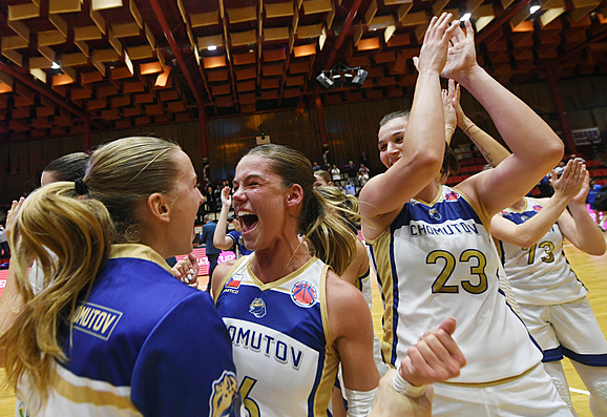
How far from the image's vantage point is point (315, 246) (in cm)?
155

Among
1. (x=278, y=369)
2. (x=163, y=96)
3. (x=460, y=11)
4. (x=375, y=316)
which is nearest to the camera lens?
(x=278, y=369)

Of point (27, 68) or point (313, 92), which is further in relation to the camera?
point (313, 92)

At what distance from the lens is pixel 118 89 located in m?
11.8

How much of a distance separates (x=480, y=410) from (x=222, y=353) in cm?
103

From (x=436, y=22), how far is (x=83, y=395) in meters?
1.51

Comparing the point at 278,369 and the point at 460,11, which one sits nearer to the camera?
the point at 278,369

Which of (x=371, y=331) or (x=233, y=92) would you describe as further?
(x=233, y=92)

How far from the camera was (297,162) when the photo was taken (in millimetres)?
1484

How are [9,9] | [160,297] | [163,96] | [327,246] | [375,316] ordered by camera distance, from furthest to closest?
1. [163,96]
2. [9,9]
3. [375,316]
4. [327,246]
5. [160,297]

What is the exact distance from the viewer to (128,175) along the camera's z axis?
3.00ft

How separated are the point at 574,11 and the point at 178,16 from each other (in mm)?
11235

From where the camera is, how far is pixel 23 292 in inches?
30.2

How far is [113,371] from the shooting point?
63 cm

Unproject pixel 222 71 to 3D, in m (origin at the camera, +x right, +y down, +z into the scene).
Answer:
(-2.61, -4.37, 11.85)

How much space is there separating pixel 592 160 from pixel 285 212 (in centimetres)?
1967

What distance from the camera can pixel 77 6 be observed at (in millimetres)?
7490

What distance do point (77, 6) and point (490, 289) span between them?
9182mm

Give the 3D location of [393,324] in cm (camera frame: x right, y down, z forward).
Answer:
(36, 46, 148)

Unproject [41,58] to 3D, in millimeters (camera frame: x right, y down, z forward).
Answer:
(-6855, -3929, 9678)

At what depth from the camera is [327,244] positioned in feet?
4.94

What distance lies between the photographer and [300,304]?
3.81ft

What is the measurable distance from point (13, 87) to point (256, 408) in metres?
13.5
